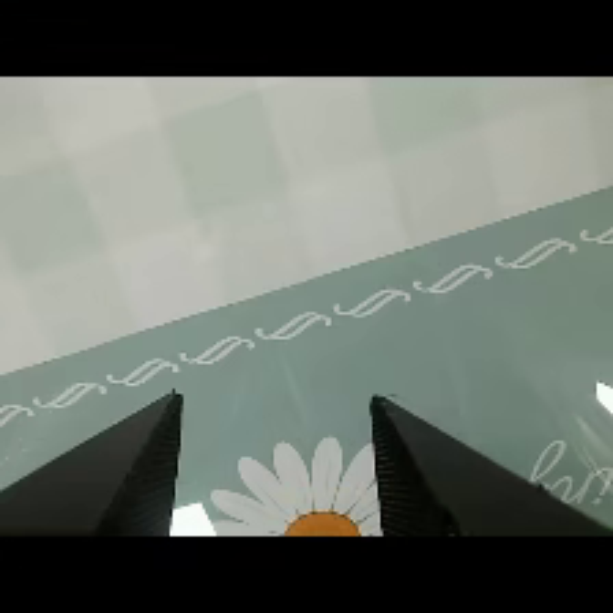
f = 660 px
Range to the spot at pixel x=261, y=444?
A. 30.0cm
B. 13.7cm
A.
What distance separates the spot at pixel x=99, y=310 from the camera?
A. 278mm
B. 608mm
A.
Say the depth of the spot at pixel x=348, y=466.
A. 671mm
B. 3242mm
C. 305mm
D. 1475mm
C.
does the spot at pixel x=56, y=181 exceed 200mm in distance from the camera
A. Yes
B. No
A.
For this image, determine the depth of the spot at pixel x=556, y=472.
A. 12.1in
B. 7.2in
A.
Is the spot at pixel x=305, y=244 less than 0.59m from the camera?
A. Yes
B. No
A.
